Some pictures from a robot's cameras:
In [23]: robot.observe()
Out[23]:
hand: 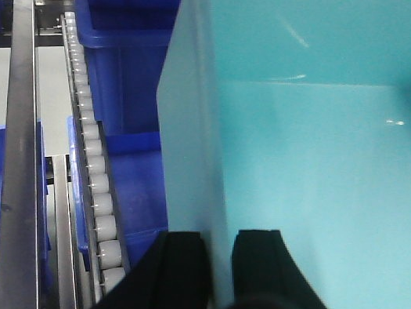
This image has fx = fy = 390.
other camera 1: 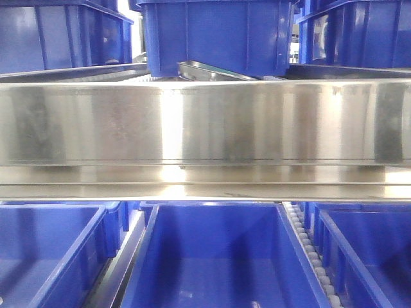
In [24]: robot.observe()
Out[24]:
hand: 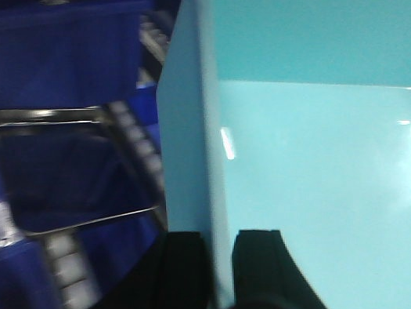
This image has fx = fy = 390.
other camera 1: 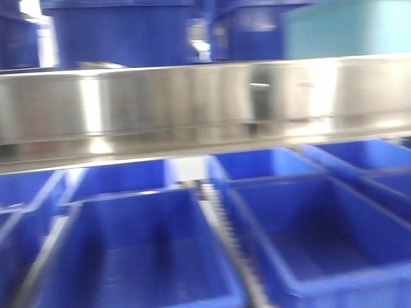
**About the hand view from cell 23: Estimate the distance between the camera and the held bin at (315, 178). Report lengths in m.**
Close to 0.225 m.

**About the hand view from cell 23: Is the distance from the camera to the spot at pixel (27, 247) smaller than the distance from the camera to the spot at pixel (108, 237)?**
Yes.

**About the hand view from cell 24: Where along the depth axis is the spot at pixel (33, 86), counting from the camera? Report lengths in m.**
Estimated at 0.566 m.

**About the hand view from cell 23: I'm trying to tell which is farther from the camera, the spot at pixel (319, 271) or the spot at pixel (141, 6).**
The spot at pixel (141, 6) lies farther out.

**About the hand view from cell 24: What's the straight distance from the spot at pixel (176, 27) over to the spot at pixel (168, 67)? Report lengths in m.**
0.024 m

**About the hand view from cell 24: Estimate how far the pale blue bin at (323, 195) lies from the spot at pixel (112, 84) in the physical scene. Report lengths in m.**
Approximately 0.473 m.

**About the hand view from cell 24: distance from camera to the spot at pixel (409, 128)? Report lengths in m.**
0.251 m or so.

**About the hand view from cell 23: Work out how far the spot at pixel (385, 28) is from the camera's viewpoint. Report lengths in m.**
0.233 m, roughly.

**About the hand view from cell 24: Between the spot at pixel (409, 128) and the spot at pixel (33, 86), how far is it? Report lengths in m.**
That's roughly 0.501 m.

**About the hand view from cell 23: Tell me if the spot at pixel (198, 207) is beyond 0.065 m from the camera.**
Yes.

